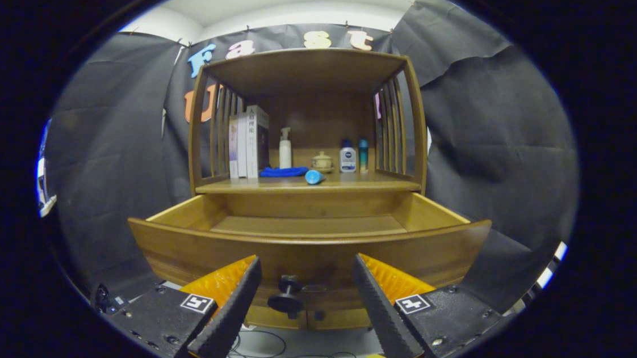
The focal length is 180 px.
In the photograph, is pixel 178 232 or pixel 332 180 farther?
pixel 332 180

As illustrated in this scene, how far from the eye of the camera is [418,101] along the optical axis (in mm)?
353

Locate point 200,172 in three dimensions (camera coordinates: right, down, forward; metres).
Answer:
(-0.296, -0.023, 0.390)

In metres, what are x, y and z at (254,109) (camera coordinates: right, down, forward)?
(-0.203, -0.259, 0.520)

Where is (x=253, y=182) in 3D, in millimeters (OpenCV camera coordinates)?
(-167, 11, 452)

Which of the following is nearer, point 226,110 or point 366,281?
point 366,281

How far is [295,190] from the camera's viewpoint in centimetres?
37.6

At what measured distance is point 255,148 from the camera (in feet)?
1.77

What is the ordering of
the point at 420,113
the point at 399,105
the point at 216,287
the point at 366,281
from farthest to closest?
the point at 399,105, the point at 420,113, the point at 366,281, the point at 216,287

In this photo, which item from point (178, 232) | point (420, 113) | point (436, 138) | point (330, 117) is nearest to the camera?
point (178, 232)

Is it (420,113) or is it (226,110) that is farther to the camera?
(226,110)

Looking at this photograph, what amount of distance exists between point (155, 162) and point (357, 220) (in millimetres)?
1223

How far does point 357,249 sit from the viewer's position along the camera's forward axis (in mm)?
149

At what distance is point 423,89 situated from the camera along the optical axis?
2.808 ft

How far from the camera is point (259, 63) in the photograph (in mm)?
376

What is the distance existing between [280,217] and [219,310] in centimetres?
42.8

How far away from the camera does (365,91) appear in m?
0.62

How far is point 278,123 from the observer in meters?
0.68

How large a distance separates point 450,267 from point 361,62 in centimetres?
55.5

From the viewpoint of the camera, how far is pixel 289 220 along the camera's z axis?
18.00 inches

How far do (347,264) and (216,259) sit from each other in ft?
0.45

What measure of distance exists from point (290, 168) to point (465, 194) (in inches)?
33.43

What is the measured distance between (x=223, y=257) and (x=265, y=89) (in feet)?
2.10
